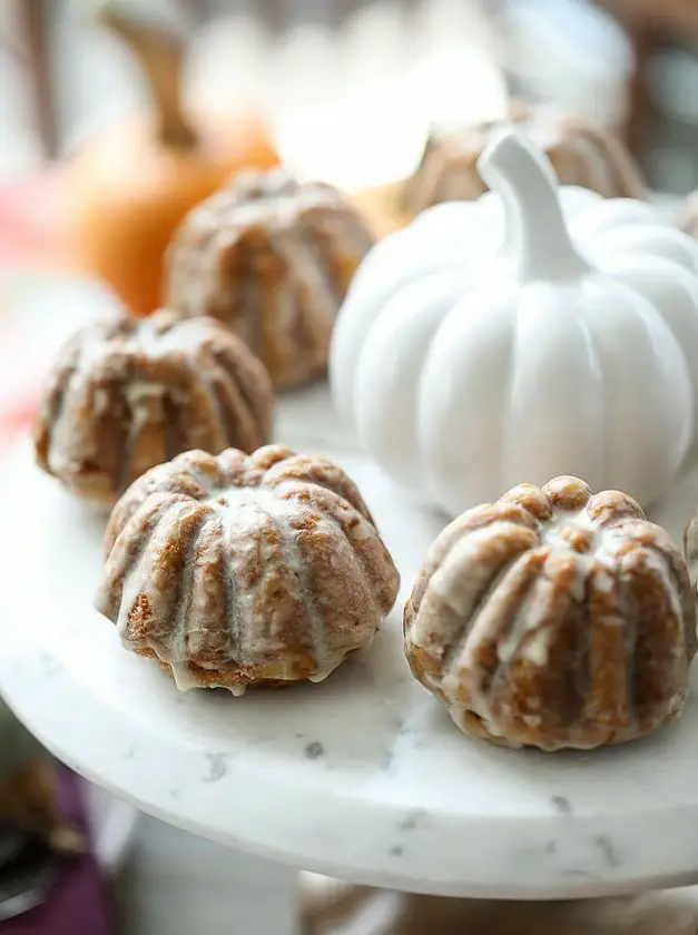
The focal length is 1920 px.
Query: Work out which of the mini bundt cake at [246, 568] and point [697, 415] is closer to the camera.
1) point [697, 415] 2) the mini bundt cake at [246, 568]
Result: 2) the mini bundt cake at [246, 568]
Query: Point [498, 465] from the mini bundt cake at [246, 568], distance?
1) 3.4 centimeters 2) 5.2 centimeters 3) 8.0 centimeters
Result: 3) 8.0 centimeters
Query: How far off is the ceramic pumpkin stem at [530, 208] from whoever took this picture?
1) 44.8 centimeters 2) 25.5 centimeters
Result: 1) 44.8 centimeters
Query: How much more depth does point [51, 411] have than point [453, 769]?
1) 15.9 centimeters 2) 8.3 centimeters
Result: 2) 8.3 centimeters
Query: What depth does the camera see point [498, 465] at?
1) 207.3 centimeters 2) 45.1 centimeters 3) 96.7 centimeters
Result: 2) 45.1 centimeters
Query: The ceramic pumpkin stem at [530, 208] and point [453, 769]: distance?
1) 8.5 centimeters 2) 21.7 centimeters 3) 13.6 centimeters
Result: 3) 13.6 centimeters
